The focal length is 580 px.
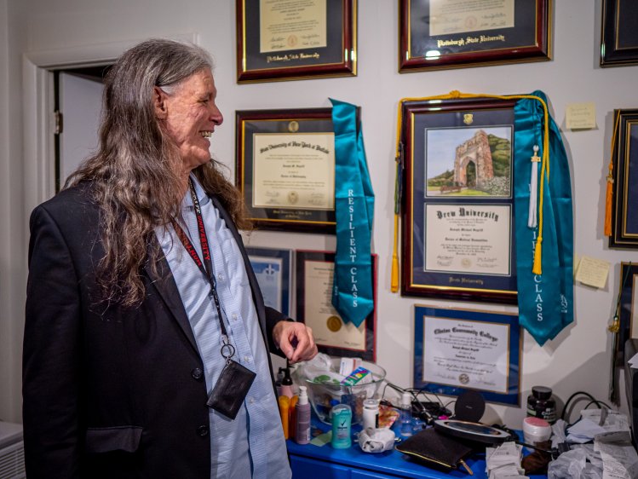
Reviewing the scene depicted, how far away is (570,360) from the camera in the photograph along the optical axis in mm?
1836

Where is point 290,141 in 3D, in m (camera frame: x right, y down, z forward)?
(-0.11, -0.36, 2.16)

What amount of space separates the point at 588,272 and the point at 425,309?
1.73ft

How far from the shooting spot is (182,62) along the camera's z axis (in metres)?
1.36

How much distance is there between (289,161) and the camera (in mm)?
2172

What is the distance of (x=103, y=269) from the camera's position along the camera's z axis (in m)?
1.17

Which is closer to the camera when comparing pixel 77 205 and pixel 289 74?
pixel 77 205

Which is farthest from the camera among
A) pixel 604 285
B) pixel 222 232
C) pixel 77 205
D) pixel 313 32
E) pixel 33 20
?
pixel 33 20

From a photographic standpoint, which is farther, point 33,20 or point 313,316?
point 33,20

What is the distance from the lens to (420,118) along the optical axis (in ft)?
6.46

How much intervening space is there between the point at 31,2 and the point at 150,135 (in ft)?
5.83

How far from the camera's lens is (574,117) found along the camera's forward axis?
1.78m

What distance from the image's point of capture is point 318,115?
2.10 m

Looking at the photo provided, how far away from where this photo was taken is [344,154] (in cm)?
204

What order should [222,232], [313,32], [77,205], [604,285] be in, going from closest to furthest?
[77,205] → [222,232] → [604,285] → [313,32]

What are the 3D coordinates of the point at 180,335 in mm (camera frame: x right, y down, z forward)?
(-291, 201, 1220)

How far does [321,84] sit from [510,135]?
0.69 metres

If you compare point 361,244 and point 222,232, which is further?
point 361,244

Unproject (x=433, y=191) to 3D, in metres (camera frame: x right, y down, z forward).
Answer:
(0.39, -0.16, 1.97)

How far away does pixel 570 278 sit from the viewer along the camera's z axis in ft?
5.94

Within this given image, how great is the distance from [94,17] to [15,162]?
74cm

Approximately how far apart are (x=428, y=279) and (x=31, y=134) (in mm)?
1868

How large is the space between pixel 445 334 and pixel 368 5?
3.81 feet
